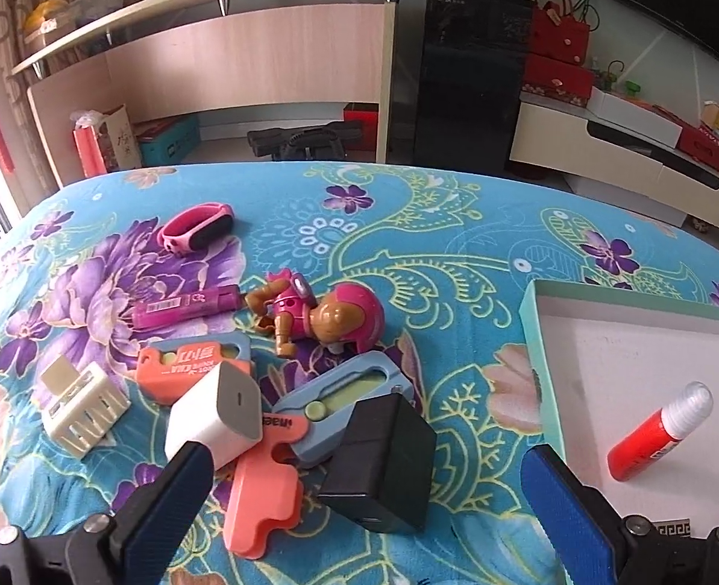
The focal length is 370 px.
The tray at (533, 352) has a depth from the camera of 19.9 centimetres.
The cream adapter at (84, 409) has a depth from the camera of 15.1 centimetres.
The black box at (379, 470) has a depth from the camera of 12.5 centimetres.
